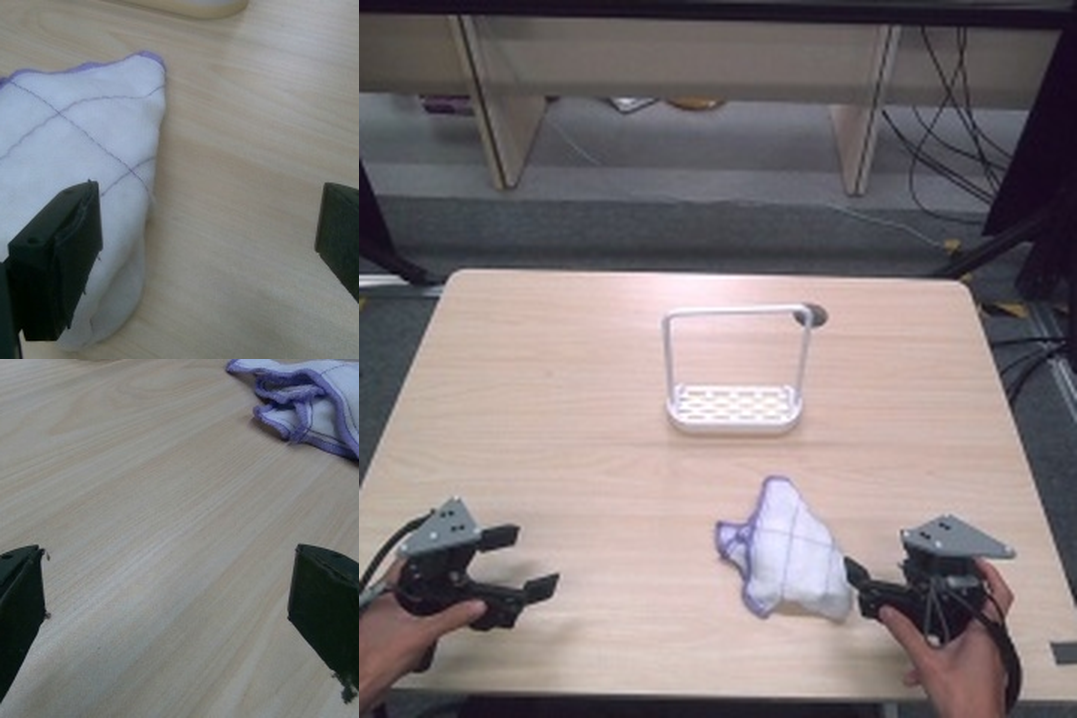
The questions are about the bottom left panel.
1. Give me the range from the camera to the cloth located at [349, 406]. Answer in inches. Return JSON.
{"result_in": 9.8}
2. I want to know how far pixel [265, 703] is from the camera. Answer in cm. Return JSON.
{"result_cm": 13.2}
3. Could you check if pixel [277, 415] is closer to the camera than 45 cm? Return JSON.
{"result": true}
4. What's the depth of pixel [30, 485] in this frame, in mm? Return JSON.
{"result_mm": 165}
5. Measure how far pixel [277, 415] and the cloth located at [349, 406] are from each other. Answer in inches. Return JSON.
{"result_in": 1.9}
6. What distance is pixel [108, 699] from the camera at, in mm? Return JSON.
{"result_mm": 116}
